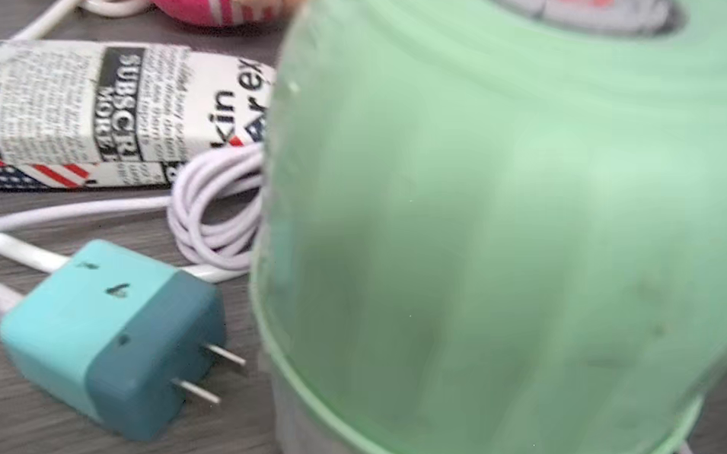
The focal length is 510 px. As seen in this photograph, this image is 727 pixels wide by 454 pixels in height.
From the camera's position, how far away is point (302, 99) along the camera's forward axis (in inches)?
2.67

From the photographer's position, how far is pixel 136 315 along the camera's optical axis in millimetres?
124

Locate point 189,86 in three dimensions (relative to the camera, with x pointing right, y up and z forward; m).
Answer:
(-0.065, 0.047, 0.192)

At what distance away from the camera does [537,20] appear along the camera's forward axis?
67mm

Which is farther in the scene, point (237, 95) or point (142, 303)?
point (237, 95)

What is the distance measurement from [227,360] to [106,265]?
0.04 metres

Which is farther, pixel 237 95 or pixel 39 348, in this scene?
pixel 237 95

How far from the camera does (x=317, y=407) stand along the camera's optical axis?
3.20 inches

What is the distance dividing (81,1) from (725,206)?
1.126 feet

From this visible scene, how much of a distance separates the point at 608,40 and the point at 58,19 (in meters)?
0.31

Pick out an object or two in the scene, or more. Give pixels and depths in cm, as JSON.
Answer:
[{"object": "loose teal plug adapter", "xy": [115, 337], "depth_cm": 11.8}]

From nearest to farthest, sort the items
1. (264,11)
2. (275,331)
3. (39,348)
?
(275,331)
(39,348)
(264,11)

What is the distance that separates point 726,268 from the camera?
2.27 inches

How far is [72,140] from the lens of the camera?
0.18 meters

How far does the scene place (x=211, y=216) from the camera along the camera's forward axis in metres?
0.19

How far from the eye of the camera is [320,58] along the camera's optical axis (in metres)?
0.07

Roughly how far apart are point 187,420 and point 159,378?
0.02m

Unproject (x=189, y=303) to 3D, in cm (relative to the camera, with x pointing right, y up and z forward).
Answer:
(-4.5, -1.9, 12.9)
